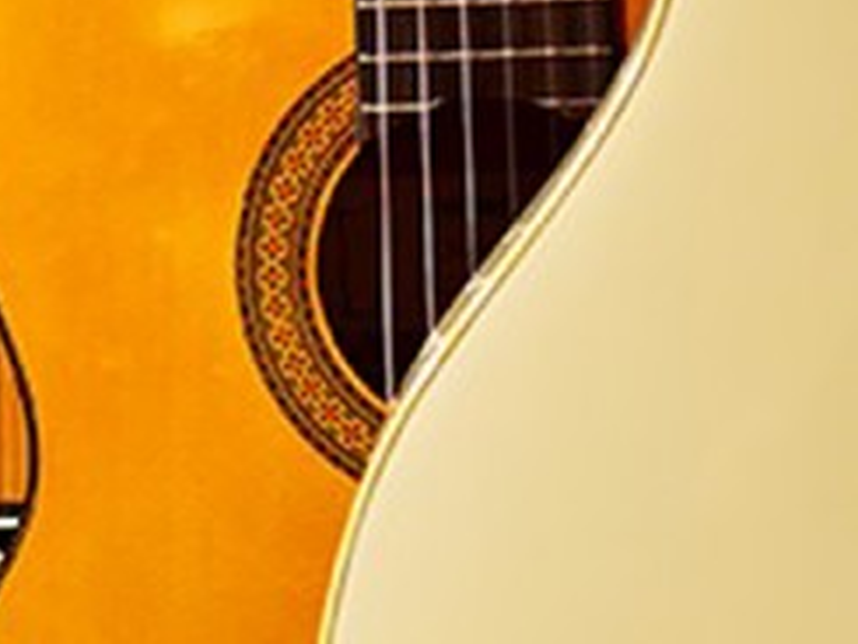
depth of the guitar sound hole near (418, 215)

1.45 m

what depth is pixel (285, 197) at

1.45 m

From this vantage point, how far off is pixel (744, 316)?

1.27 m

Estimate the camera's range to pixel (351, 89).

1.45 m

How far back from the lens is pixel (821, 320)?

1.27 m

how far the guitar sound hole near (418, 215) from pixel (285, 197)

0.04 m

